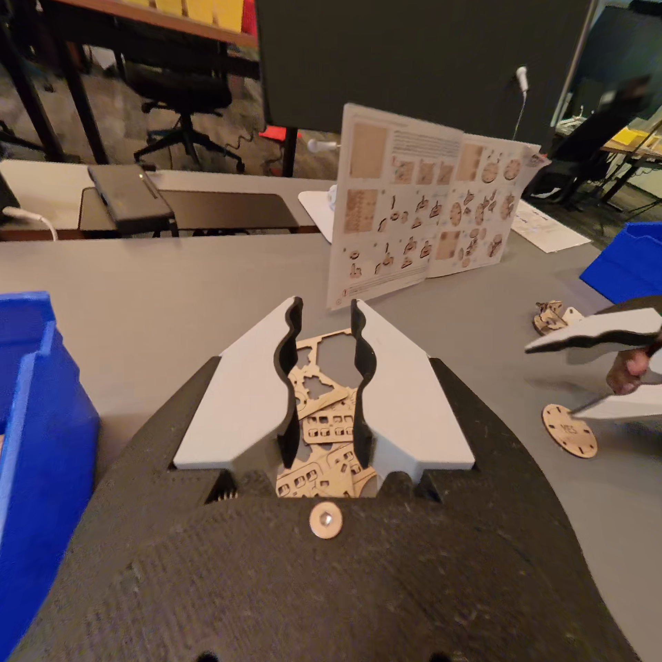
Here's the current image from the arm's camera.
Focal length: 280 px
[request] distance from camera to the surface at (636, 148)?
1. 4216 millimetres
2. 2705 millimetres
[reply] 2. 2705 millimetres
[request] Based on this photo, what's the distance between the surface at (227, 474) and the surface at (22, 17)?
1. 6338 millimetres
2. 3743 millimetres
3. 10733 millimetres
[reply] 2. 3743 millimetres
[request] Okay, the surface at (431, 495) versus the surface at (489, 357): which one's closer to the camera?
1. the surface at (431, 495)
2. the surface at (489, 357)
[reply] 1. the surface at (431, 495)
[request] What distance is the surface at (503, 355) from the camera at?
1. 326 millimetres
2. 163 millimetres
[reply] 1. 326 millimetres
[request] How far is the surface at (511, 327) from me, looking through this camera?
1. 1505 millimetres
2. 181 millimetres
3. 742 millimetres
4. 366 millimetres
[reply] 4. 366 millimetres
[request] What's the range from the camera to the surface at (22, 17)?
1. 6401 millimetres
2. 2014 millimetres
3. 1129 millimetres
4. 3590 millimetres
[reply] 2. 2014 millimetres
[request] If you measured straight from the surface at (503, 355) to the surface at (489, 357) with a ruler, what would you get? Measure in mm.
[reply] 23 millimetres
